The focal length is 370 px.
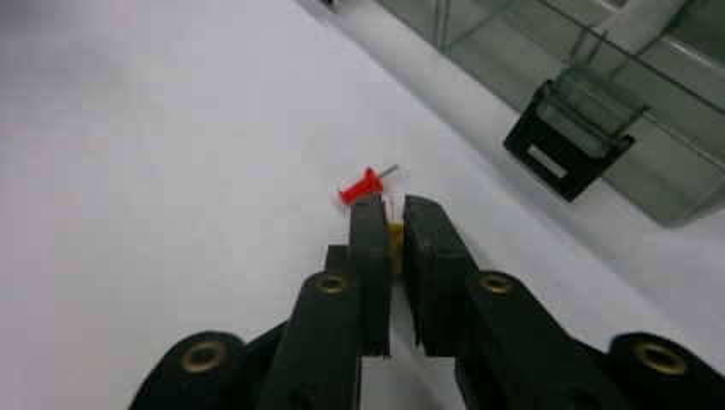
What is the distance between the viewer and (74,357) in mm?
110

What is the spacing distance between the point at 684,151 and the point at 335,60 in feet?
0.37

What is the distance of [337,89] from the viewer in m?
0.14

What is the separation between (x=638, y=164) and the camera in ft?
0.32

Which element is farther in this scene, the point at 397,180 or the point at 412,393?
the point at 397,180

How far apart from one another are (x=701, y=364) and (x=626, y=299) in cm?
5.4

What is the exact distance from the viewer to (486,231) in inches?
4.43

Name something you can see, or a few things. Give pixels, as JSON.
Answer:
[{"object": "small yellow push pin", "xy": [395, 236]}, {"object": "red push pin", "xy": [361, 187]}]

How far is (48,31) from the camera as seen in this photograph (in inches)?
6.78

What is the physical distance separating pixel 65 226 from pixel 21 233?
0.02 metres

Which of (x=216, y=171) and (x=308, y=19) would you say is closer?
(x=216, y=171)

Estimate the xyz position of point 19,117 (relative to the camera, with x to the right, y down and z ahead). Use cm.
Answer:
(-14.1, -3.6, 15.2)

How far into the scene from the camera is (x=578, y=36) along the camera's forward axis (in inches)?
3.46

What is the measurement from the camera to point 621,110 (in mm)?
86

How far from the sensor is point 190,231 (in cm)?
12.3

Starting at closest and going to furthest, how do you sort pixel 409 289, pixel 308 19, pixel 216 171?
pixel 409 289
pixel 216 171
pixel 308 19

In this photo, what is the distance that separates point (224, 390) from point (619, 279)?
10.5 centimetres

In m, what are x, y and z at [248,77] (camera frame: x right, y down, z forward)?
(-0.045, -0.050, 0.148)
